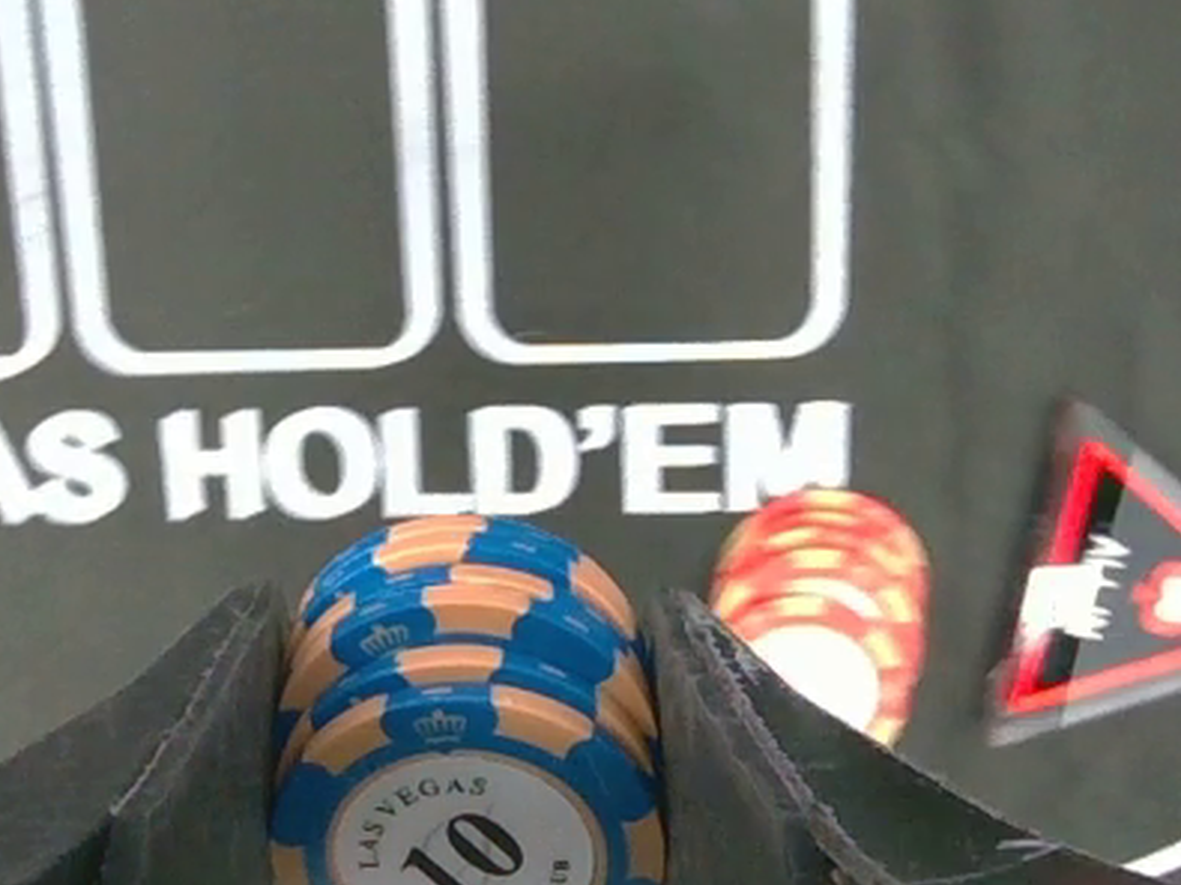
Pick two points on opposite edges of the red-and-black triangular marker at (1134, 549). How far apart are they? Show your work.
Physical size ≈ 5.9 cm
Edges: (1095, 410), (1176, 692)
Apparent size = sqrt((1176 - 1095)^2 + (692 - 410)^2) = 293 px
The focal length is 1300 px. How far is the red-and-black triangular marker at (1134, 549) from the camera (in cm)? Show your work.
Distance from the camera = focal length * physical size / apparent size = 1300 * 5.9 / 293 = 26.2 cm
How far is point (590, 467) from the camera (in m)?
0.262
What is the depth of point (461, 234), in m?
0.254
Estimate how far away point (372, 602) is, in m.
0.130
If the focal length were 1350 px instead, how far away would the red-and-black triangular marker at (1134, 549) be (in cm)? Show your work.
Distance from the camera = focal length * physical size / apparent size = 1350 * 5.9 / 293 = 27.2 cm
